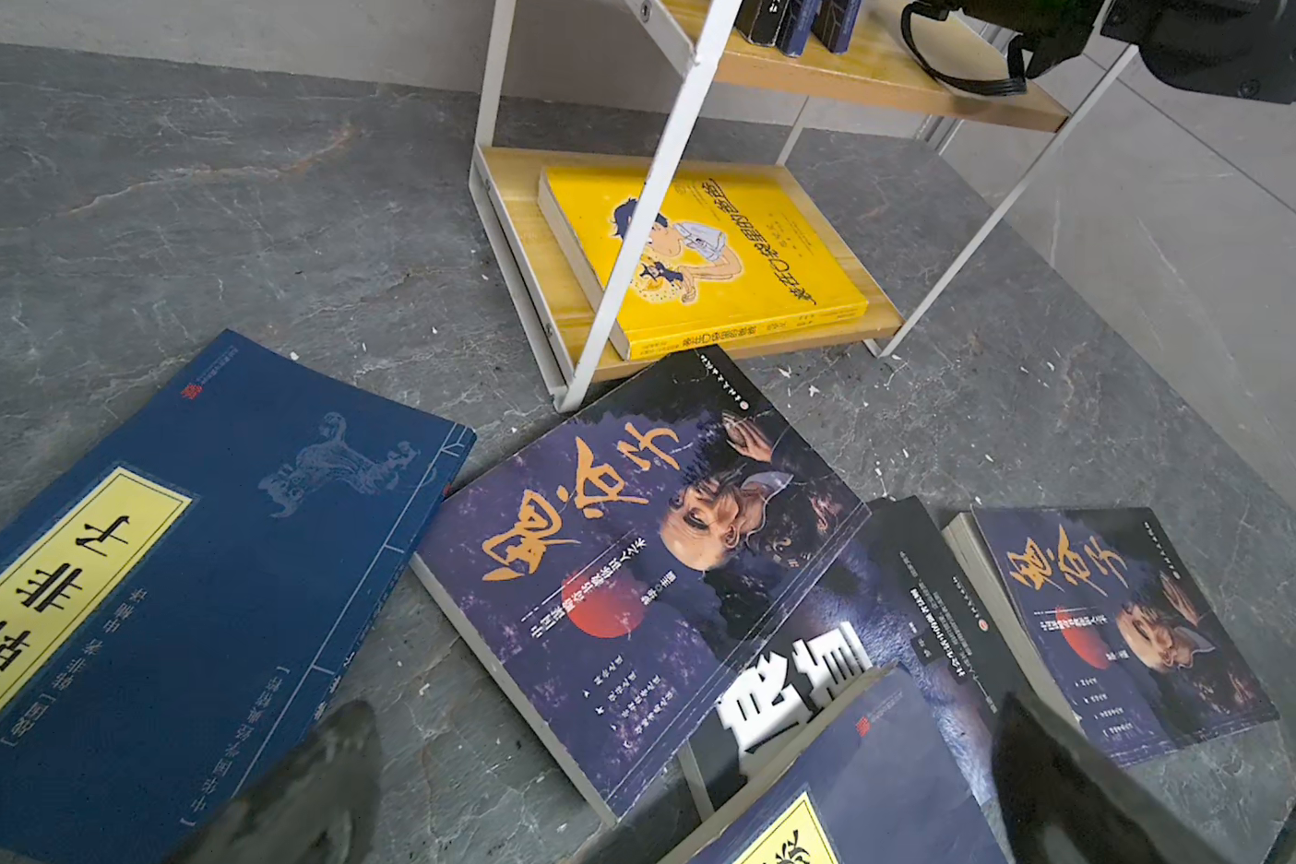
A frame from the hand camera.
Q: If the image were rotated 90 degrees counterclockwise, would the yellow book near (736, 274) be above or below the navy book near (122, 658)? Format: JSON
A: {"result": "above"}
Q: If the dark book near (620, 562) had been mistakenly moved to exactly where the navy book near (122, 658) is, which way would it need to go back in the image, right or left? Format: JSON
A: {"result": "right"}
